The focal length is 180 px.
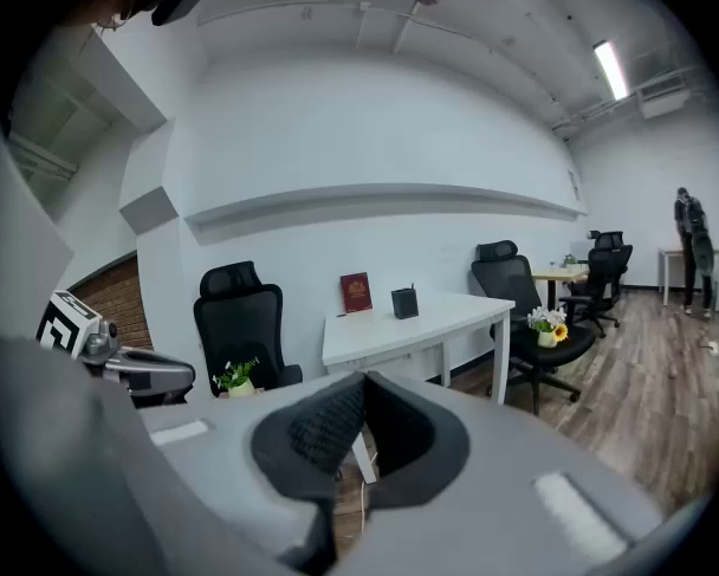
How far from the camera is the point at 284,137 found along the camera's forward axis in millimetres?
812

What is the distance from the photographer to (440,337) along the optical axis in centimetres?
56.3

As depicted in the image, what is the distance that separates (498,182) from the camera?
1.143 metres

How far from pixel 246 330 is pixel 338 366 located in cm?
59.3

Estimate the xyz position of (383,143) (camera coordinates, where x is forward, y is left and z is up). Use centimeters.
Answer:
(93.3, -14.6, 91.2)

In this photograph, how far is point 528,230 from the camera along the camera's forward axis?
1.452 metres

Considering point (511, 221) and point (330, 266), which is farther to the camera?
point (511, 221)

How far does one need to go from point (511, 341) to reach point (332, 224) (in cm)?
127.0

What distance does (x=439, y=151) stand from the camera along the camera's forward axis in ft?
3.333

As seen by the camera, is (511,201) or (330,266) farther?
(511,201)

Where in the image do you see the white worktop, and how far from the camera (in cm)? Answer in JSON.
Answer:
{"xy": [448, 317], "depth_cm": 64.3}

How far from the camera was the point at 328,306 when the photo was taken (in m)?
1.088

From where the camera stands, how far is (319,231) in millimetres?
1052

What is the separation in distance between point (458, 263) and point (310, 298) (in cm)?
110.7

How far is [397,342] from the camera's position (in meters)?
0.529

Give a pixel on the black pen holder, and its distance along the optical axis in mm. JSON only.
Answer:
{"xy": [405, 302], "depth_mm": 732}

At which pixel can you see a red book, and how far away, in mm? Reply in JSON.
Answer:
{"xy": [355, 292], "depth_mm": 1045}

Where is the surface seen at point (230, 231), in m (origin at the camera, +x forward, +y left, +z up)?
(0.943, 0.802, 0.344)

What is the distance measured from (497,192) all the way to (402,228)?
968 mm

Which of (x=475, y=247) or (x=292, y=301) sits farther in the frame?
(x=475, y=247)
